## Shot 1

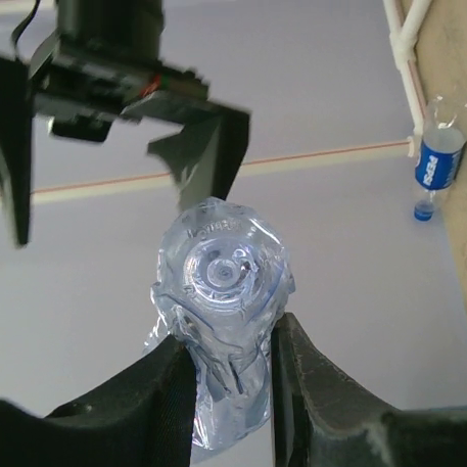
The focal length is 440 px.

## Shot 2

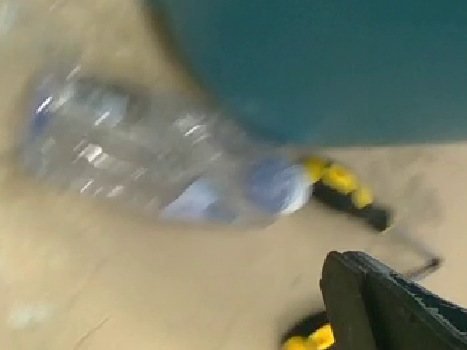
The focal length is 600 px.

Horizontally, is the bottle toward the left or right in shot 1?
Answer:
right
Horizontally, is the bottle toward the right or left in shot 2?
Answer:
left
